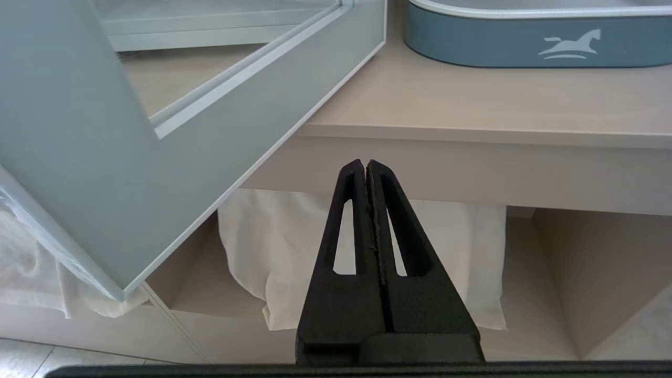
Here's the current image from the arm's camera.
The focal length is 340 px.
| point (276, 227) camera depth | 602mm. |
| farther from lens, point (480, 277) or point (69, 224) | Point (480, 277). |
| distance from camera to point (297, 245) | 619mm. |
